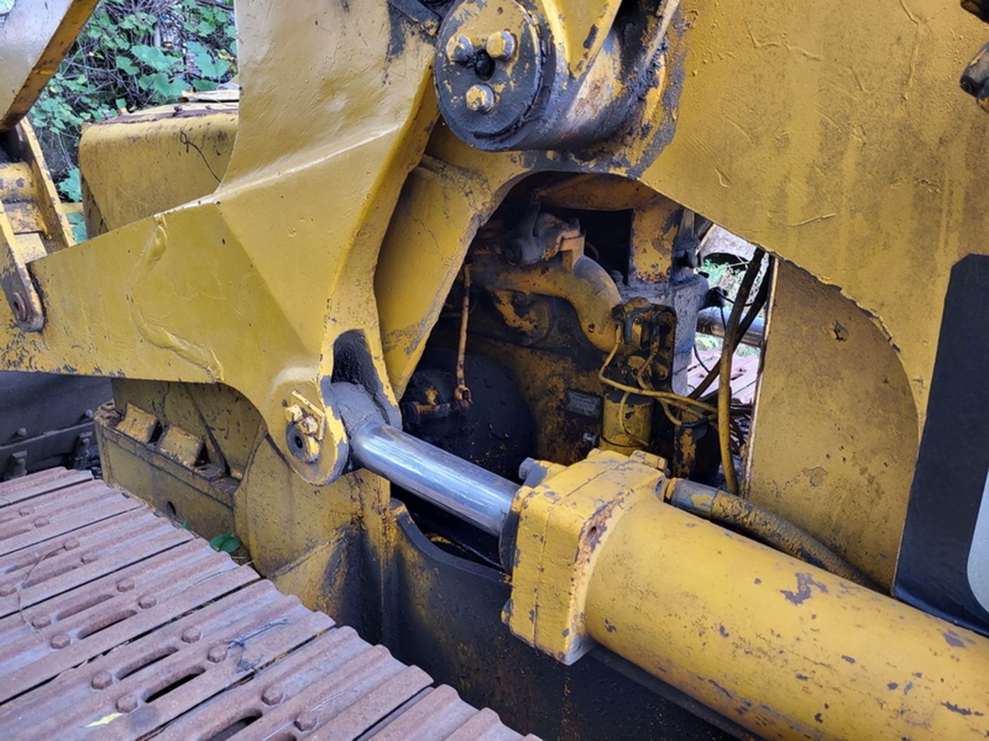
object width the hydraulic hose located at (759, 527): 5 cm
